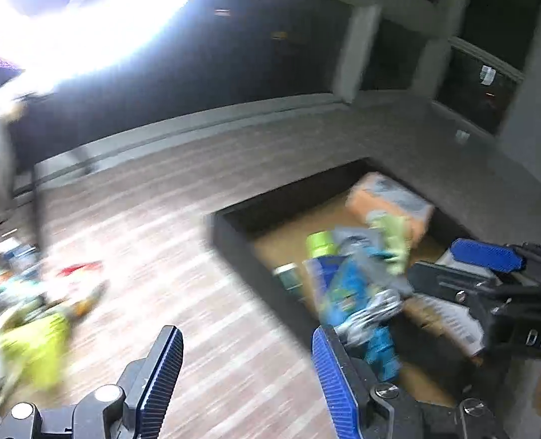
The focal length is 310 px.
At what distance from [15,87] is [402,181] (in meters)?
0.546

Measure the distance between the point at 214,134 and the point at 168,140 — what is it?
0.088m

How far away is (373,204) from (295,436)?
0.305 m

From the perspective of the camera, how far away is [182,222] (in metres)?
0.375

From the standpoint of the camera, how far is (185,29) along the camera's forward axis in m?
0.453

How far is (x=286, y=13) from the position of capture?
22.78 inches

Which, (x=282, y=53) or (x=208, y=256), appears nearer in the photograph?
(x=208, y=256)

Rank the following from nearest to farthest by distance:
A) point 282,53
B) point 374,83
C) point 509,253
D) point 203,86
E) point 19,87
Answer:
point 509,253, point 19,87, point 203,86, point 282,53, point 374,83

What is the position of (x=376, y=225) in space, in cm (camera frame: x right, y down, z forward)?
(14.5, 0.6, 40.4)

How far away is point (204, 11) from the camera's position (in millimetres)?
452

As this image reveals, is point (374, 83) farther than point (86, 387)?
Yes

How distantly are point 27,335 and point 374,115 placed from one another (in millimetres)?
955

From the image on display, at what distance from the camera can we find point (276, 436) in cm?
20.8

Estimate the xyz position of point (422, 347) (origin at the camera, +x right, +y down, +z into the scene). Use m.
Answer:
(0.160, 0.127, 0.270)

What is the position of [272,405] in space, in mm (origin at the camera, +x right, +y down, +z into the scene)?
(4, 158, 228)

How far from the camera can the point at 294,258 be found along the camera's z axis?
0.360 m

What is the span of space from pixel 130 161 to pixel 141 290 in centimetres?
25.8

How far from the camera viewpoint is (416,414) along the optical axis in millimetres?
60

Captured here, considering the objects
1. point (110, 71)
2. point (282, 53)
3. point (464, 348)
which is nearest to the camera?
point (464, 348)

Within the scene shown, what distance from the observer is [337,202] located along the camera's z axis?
463 millimetres

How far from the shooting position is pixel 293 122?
2.219 ft

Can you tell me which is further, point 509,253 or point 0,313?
point 0,313

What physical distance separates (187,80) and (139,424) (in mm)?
577
